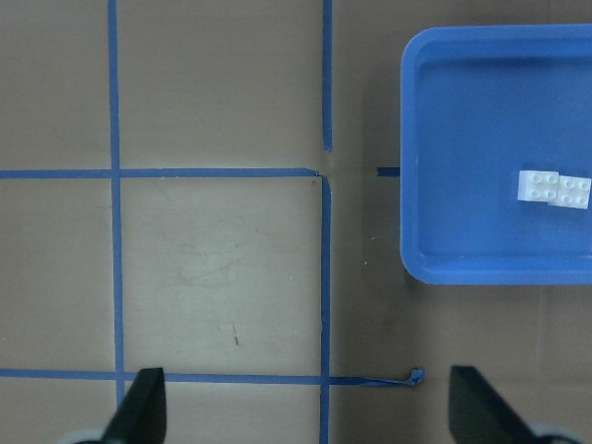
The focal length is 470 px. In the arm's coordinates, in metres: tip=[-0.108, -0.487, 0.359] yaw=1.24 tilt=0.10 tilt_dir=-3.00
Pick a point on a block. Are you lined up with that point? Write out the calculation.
Block: at (537, 185)
Where the gripper would land: (302, 248)
Offset right in the picture ≈ 0.247 m
Offset up in the picture ≈ 0.065 m
Picture right, in the arm's axes = (cos(yaw), sin(yaw)) = (cos(1.24), sin(1.24)) = (0.325, 0.946)
Picture up, in the arm's axes = (-sin(yaw), cos(yaw)) = (-0.946, 0.325)
Move = offset right · picture right + offset up · picture up = 0.247 · (0.325, 0.946) + 0.065 · (-0.946, 0.325) = (0.019, 0.255) m
New position = tip + move = (-0.108, -0.487) + (0.019, 0.255) = (-0.089, -0.232) m
Distance to move = √(0.019² + 0.255²) = 0.256 m
Lined up (within 0.02 m)? 0.256 ≥ 0.02, so no
